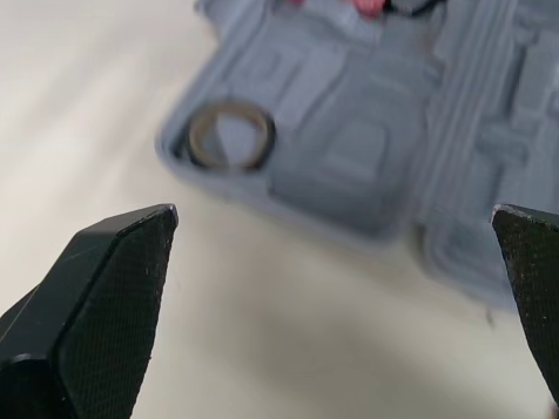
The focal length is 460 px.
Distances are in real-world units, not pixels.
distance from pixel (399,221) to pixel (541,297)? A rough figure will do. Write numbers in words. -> twelve centimetres
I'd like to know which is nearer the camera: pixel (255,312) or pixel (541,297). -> pixel (541,297)
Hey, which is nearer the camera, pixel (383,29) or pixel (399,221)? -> pixel (399,221)
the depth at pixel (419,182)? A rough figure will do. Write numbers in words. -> twenty-one centimetres
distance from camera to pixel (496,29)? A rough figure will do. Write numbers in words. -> twenty-four centimetres
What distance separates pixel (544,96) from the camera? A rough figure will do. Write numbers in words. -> twenty-two centimetres
